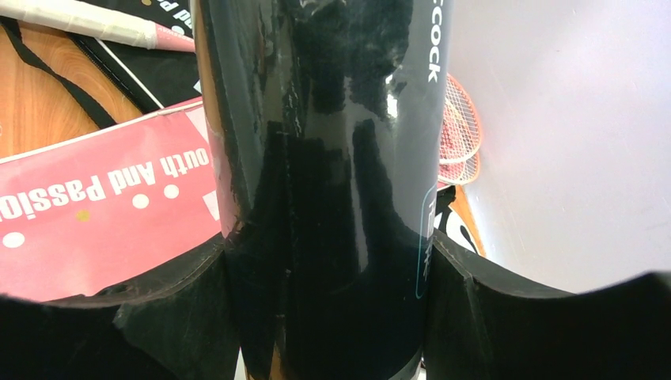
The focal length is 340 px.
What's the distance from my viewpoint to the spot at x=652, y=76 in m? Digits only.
0.424
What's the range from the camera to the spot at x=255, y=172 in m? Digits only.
0.075
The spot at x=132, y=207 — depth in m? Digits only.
0.263
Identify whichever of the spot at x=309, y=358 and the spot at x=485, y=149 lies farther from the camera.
spot at x=485, y=149
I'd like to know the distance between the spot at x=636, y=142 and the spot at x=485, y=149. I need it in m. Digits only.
0.200
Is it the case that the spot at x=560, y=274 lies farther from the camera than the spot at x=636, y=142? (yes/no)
yes
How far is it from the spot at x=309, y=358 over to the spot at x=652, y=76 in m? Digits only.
0.561
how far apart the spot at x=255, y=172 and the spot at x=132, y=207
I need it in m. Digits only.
0.235
